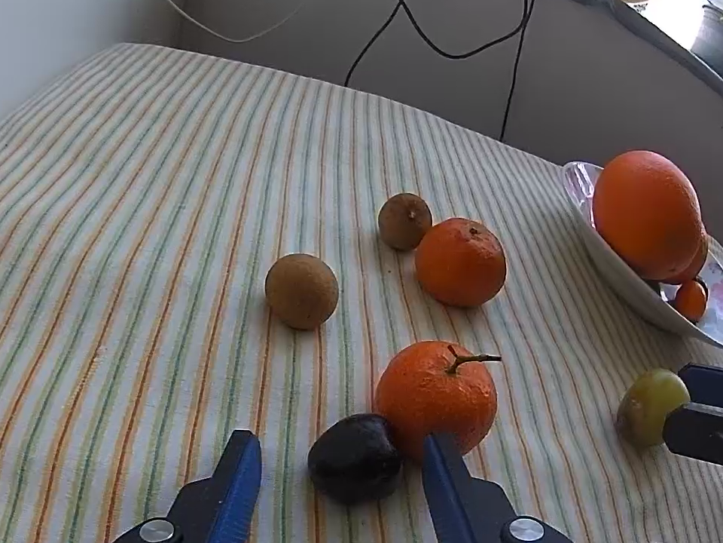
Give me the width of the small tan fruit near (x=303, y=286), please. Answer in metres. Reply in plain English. The small tan fruit near (x=303, y=286) measures 0.026 meters across.
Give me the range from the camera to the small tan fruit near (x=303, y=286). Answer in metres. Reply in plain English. Seen from the camera, the small tan fruit near (x=303, y=286) lies at a depth of 0.154 meters.
